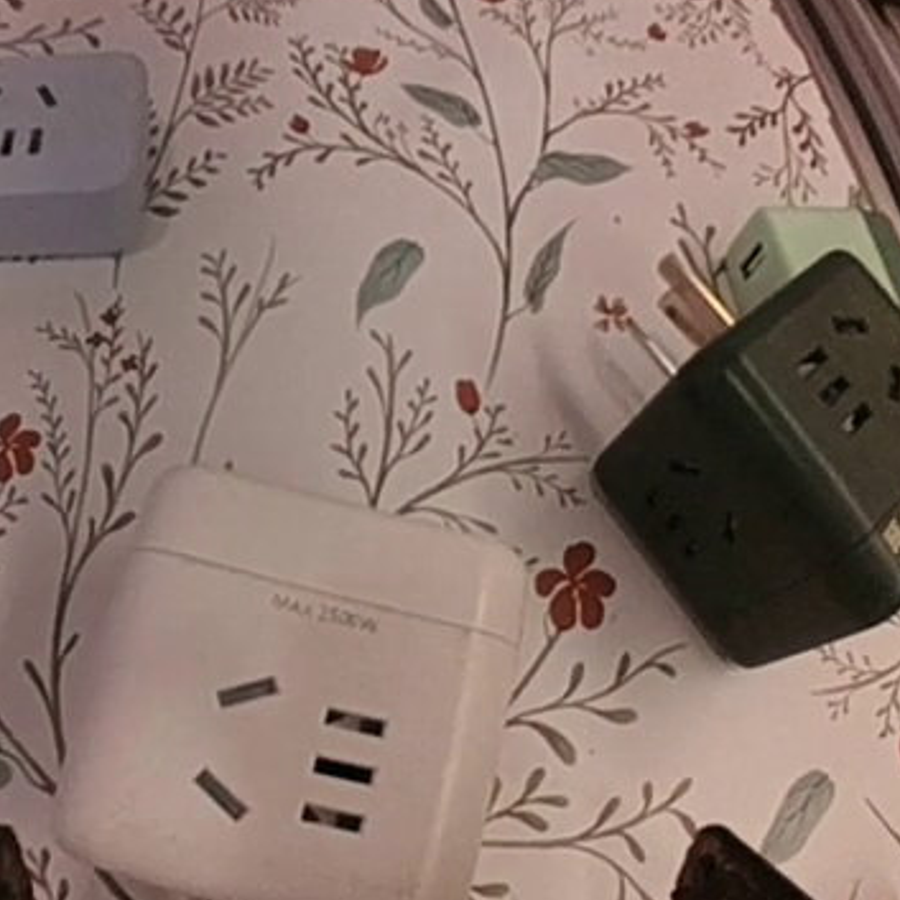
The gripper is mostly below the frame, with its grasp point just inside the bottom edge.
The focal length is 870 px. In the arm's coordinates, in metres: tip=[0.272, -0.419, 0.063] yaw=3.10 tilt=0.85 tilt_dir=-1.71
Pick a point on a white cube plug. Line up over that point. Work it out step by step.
White cube plug: at (297, 704)
Spot straight below the gripper: (349, 882)
Error right in the picture ≈ -0.007 m
Error up in the picture ≈ 0.023 m
Picture right, in the arm's axes = (cos(yaw), sin(yaw)) = (cos(3.10), sin(3.10)) = (-0.999, 0.042)
Picture up, in the arm's axes = (-sin(yaw), cos(yaw)) = (-0.042, -0.999)
Move = error right × picture right + error up × picture up = -0.007 × (-0.999, 0.042) + 0.023 × (-0.042, -0.999) = (0.006, -0.023) m
New position = tip + move = (0.272, -0.419) + (0.006, -0.023) = (0.278, -0.442) m
Length of the move = √(0.006² + (-0.023)²) = 0.024 m
Lined up already (within 0.02 m)? 0.024 ≥ 0.02, so no
